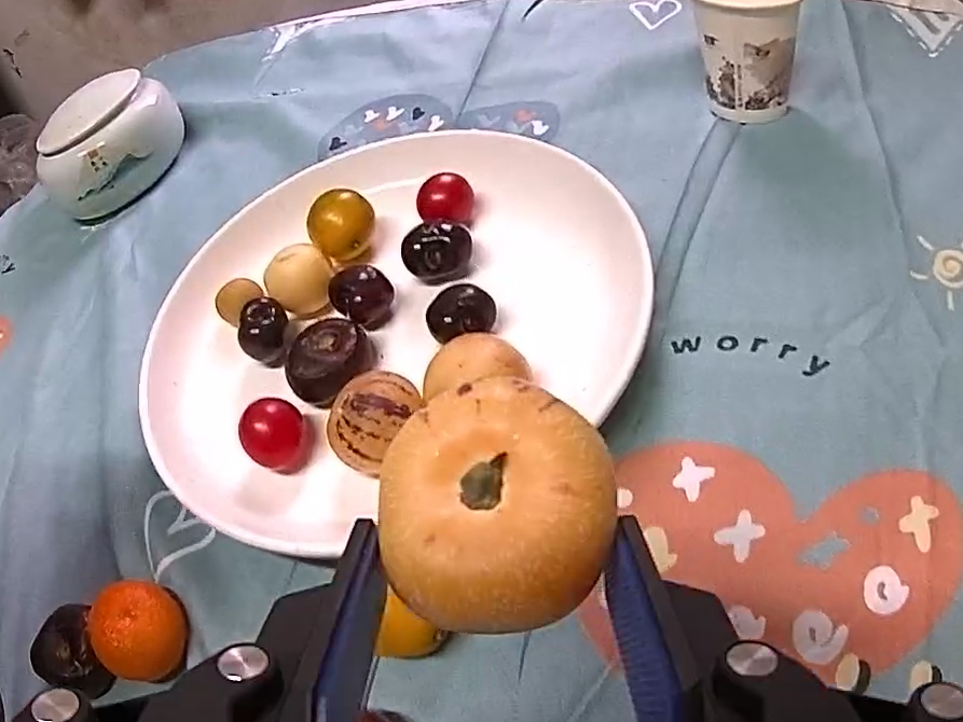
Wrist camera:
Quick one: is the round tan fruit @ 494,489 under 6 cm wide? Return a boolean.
true

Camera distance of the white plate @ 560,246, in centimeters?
Estimated at 32.6 cm.

